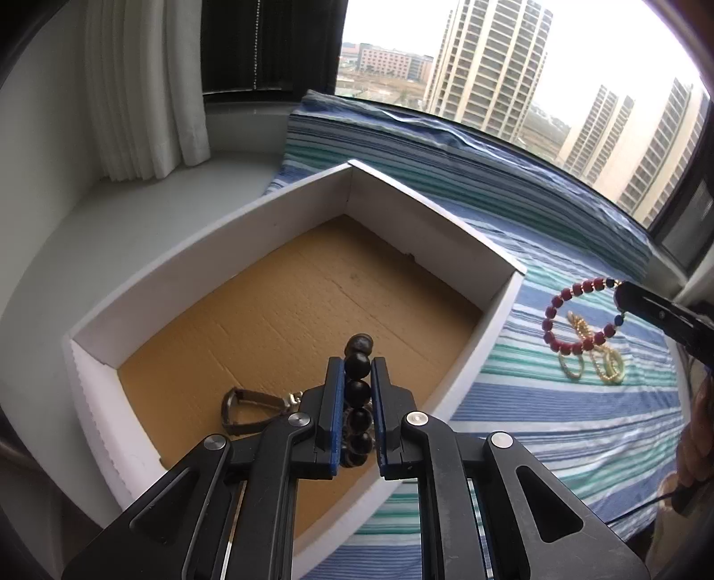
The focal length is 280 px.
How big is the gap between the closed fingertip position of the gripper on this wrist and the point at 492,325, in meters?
0.19

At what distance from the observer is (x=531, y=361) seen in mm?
352

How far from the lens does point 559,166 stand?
590 mm

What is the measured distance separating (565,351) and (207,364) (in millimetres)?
547

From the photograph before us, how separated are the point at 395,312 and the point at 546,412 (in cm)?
27.8

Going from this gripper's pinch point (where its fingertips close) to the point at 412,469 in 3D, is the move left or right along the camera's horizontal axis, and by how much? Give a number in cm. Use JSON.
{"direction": "right", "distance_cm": 1.7}

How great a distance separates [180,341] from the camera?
29.7 cm

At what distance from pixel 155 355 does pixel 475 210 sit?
657 millimetres

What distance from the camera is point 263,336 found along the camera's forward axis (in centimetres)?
32.2

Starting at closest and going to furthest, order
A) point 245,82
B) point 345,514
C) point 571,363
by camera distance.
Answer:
point 345,514 < point 571,363 < point 245,82

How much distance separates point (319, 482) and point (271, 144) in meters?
0.67

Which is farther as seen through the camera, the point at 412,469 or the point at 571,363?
the point at 571,363

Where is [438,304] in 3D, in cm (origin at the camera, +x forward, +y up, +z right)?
(38.7, -1.3, 12.2)

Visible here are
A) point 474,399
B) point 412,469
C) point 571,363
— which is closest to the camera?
point 412,469

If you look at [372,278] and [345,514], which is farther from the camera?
[372,278]

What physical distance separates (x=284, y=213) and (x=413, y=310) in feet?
0.74

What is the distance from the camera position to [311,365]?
1.019ft

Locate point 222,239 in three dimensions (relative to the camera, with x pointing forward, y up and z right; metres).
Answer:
(0.304, 0.068, -0.161)

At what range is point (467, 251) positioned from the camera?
1.160ft

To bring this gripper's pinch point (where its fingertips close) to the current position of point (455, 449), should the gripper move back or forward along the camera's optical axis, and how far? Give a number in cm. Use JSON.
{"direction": "back", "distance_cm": 6.5}

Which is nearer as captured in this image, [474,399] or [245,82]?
[474,399]

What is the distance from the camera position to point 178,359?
0.928ft

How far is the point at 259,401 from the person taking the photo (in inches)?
10.61

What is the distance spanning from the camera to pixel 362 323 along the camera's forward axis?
0.35 m

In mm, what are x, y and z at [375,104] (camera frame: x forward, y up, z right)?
(563, 473, 51)

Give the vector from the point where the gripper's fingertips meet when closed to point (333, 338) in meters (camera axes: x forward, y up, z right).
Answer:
(0.203, -0.018, -0.026)

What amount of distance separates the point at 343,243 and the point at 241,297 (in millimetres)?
179
